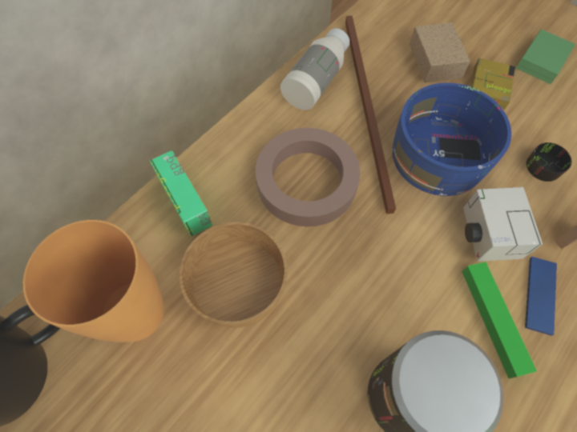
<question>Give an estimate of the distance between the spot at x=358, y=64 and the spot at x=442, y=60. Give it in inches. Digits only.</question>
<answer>3.9</answer>
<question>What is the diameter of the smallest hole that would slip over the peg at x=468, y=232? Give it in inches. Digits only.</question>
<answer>0.8</answer>
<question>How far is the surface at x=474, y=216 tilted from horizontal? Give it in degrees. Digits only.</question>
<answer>90</answer>
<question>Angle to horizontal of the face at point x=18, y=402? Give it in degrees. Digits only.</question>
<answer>84</answer>
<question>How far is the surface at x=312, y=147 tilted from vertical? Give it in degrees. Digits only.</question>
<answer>0</answer>
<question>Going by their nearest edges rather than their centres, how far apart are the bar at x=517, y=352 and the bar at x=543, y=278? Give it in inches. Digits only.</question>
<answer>0.6</answer>
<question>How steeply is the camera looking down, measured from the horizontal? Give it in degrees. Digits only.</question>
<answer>64</answer>
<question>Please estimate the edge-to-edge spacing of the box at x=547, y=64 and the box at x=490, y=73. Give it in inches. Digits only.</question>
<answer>0.6</answer>
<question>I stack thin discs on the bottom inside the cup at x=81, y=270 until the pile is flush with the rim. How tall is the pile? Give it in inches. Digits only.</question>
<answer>4.6</answer>
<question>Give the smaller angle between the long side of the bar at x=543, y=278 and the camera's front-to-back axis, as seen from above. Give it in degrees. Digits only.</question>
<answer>17</answer>
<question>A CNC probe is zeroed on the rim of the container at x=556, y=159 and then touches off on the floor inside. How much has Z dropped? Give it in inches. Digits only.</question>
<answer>0.6</answer>
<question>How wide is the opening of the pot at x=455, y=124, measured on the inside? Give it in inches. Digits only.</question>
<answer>4.1</answer>
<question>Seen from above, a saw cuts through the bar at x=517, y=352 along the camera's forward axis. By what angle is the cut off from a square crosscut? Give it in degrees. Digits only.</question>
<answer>76</answer>
